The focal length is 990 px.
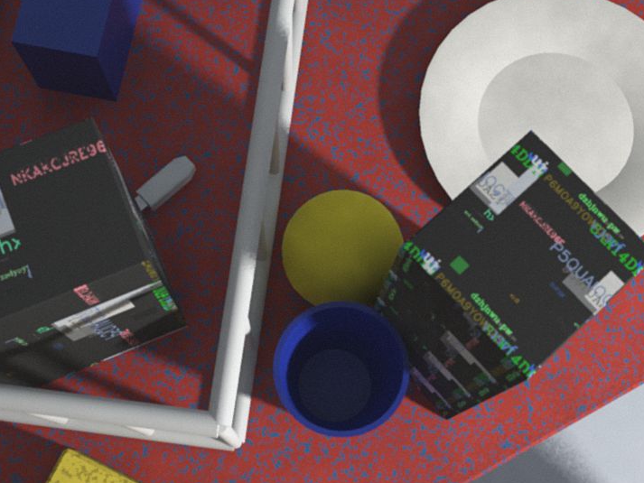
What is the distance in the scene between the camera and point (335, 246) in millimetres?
509

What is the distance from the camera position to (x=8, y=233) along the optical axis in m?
0.408

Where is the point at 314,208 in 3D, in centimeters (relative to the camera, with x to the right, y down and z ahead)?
(-0.4, -1.8, 52.3)

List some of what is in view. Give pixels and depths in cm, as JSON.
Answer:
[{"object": "ball", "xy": [340, 247], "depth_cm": 50.9}, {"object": "box", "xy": [506, 276], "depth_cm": 37.4}, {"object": "plug", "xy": [165, 183], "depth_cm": 57.1}]

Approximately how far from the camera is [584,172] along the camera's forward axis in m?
0.589

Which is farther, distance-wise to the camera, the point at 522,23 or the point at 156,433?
the point at 522,23

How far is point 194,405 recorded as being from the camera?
0.552 m

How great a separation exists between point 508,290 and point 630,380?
0.226 meters

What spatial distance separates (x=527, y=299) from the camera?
372mm

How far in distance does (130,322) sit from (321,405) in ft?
0.396

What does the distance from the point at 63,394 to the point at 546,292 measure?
205mm

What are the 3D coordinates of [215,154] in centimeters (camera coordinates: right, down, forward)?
(-6.3, -5.2, 58.9)

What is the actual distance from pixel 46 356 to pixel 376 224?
179 mm

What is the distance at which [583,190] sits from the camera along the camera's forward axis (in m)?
0.383

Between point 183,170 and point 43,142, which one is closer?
point 43,142

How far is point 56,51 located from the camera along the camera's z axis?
0.538 metres

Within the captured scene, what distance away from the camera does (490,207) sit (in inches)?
14.98
